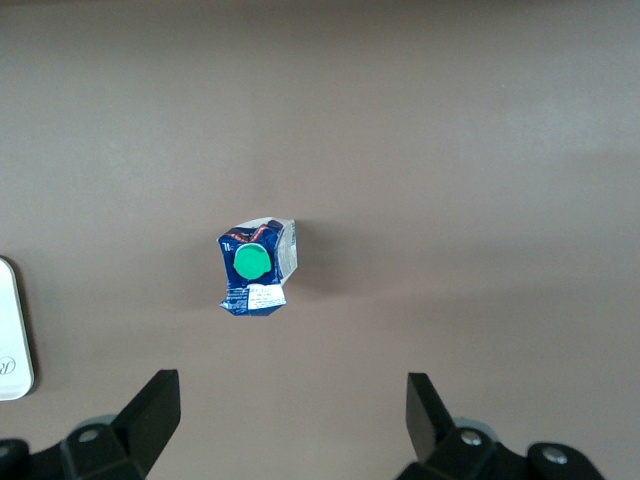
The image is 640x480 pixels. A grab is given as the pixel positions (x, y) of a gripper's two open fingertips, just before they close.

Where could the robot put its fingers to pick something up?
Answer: [[221, 275], [291, 264]]

